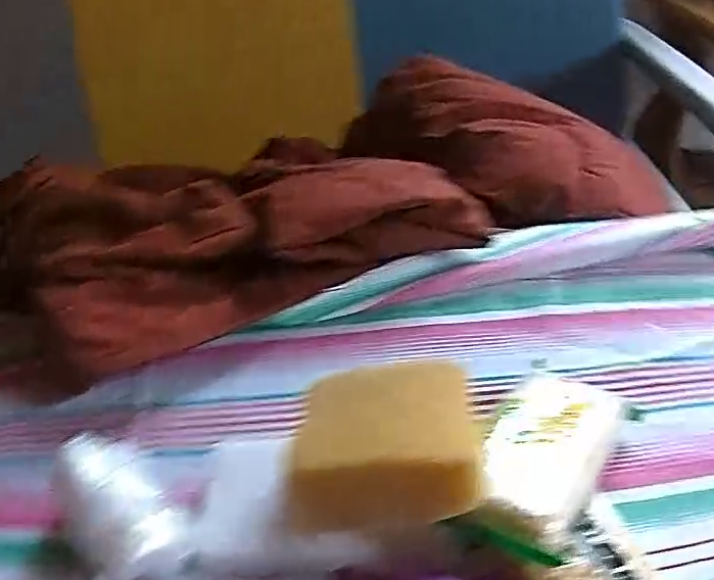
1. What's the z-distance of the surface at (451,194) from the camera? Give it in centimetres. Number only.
35.3
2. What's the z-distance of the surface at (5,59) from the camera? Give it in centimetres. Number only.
79.3
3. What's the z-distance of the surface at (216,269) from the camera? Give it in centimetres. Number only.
34.2
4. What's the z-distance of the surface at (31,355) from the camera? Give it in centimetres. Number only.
34.3
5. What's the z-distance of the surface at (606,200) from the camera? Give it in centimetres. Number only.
49.3
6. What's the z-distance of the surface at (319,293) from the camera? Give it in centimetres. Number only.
33.5
